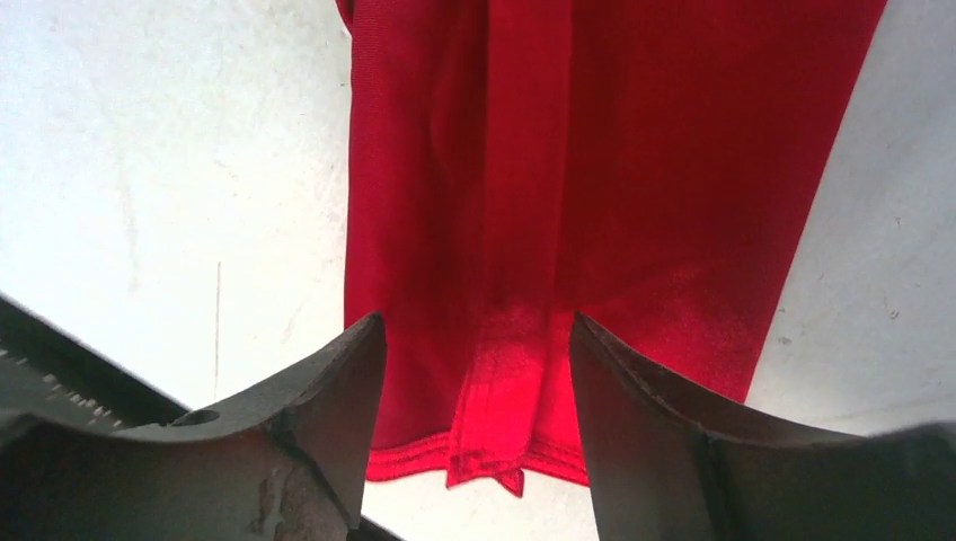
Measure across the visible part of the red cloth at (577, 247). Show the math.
Physical size ≈ 14.2 cm
Edges: (347, 247), (795, 247)
Apparent size = 795 - 347 = 448 px
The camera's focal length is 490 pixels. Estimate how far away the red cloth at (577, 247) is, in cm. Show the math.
Distance = focal length · physical size / apparent size = 490 · 14.2 / 448 = 15.5 cm
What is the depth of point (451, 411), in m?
0.177
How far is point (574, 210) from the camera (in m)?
0.153
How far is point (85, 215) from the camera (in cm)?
19.0
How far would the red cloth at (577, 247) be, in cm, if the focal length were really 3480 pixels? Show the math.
Distance = focal length · physical size / apparent size = 3480 · 14.2 / 448 = 110.3 cm
